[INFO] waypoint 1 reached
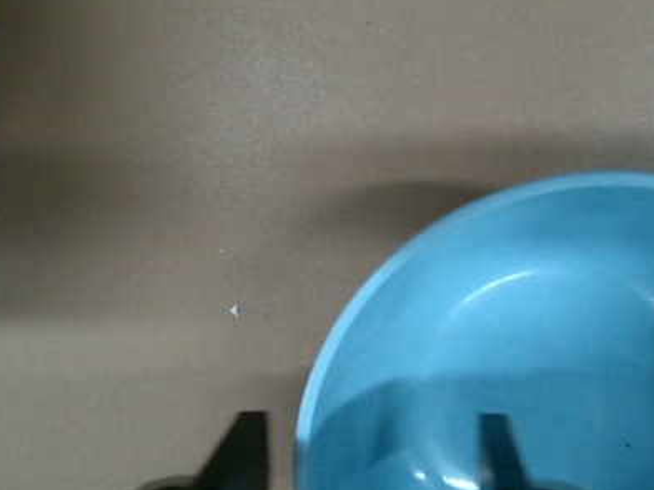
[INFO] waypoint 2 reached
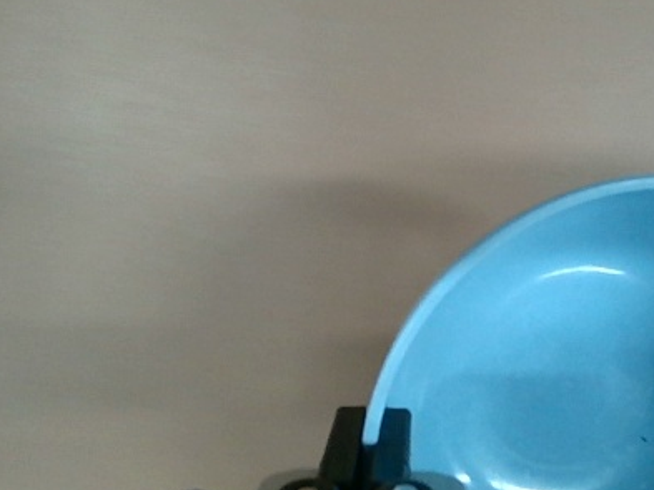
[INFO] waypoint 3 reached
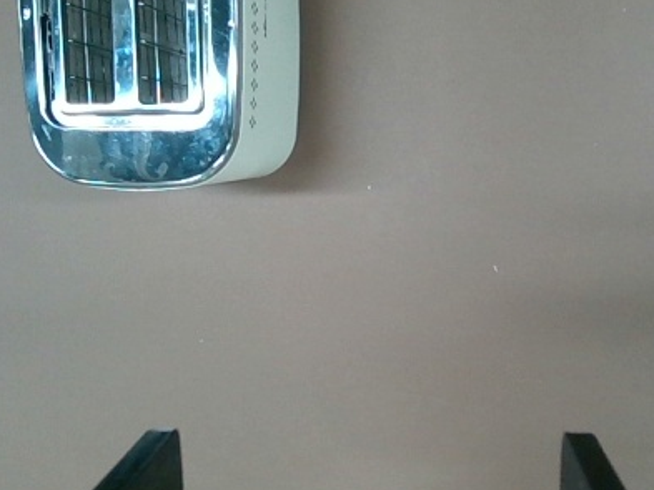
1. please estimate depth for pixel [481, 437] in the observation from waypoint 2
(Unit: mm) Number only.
185
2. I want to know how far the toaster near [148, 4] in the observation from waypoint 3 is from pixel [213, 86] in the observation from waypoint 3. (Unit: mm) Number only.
93
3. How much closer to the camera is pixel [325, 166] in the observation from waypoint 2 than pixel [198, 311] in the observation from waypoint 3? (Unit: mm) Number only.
395
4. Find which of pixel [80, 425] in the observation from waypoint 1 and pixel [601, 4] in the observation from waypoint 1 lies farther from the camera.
pixel [80, 425] in the observation from waypoint 1
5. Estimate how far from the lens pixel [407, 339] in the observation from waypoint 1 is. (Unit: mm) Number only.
176
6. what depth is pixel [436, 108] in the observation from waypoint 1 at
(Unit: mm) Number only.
183
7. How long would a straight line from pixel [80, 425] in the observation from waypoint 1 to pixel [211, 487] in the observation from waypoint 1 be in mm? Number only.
95
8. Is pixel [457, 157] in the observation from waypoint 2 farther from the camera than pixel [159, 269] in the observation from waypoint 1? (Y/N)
Y
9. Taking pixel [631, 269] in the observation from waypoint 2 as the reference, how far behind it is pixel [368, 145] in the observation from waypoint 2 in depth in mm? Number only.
90
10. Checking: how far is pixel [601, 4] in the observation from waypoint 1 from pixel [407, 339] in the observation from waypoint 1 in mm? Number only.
110
